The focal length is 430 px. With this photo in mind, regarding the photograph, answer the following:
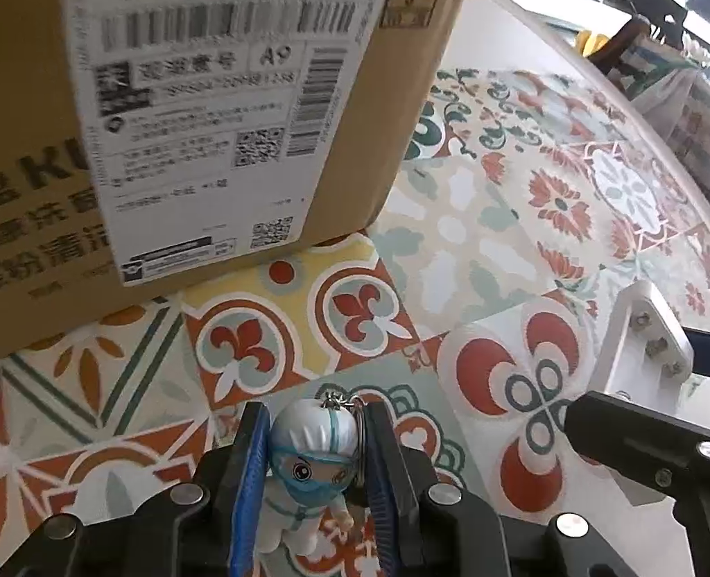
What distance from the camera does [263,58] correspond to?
9.2 cm

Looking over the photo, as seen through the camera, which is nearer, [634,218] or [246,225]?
[246,225]

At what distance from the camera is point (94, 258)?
0.402ft

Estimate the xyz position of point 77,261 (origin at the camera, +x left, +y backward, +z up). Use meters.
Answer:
(0.091, -0.118, 0.010)

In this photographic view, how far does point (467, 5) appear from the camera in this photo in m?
0.400

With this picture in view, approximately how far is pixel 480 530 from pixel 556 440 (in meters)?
0.133

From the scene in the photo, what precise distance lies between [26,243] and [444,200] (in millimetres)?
198

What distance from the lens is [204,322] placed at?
16.8 cm

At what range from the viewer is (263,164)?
0.419 ft

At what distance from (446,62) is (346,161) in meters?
0.231

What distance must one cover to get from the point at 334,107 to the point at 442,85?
8.19 inches

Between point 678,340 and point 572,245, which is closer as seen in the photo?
point 678,340

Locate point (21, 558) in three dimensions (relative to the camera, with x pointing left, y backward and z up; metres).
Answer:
(0.056, -0.045, -0.046)

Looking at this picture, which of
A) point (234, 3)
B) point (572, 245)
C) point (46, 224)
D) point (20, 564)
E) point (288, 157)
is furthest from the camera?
point (572, 245)

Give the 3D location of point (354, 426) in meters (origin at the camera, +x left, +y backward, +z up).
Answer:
(0.000, -0.111, -0.037)

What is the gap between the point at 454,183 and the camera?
237 millimetres

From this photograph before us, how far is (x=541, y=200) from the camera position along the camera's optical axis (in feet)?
0.814

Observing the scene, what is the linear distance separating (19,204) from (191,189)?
0.053 metres

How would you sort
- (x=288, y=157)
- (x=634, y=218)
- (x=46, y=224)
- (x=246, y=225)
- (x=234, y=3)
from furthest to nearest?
(x=634, y=218) → (x=246, y=225) → (x=288, y=157) → (x=46, y=224) → (x=234, y=3)

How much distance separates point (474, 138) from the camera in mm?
263

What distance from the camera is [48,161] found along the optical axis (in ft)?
0.269

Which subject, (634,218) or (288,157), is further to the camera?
(634,218)

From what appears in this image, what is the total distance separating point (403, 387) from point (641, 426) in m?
0.101
